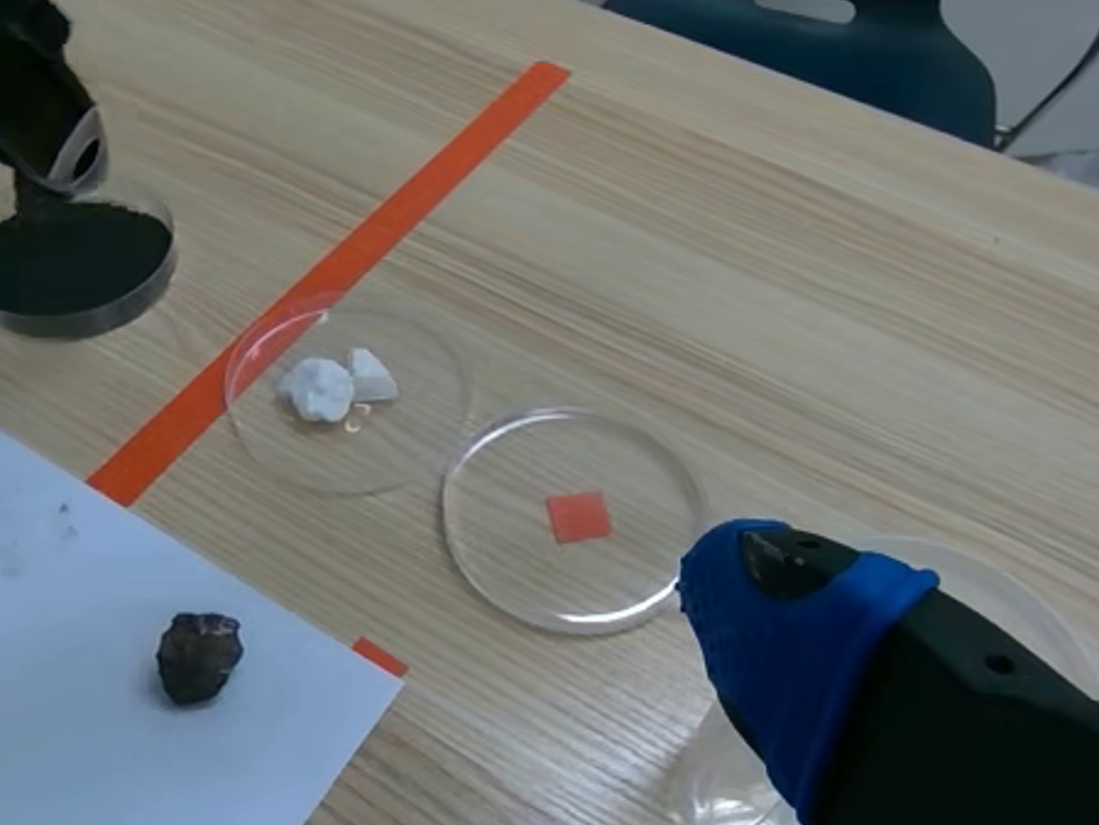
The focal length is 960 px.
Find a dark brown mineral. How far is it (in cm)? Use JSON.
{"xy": [201, 649], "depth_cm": 28.9}
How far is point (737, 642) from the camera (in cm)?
10.8
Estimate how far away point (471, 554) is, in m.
0.331
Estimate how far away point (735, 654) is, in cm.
10.8
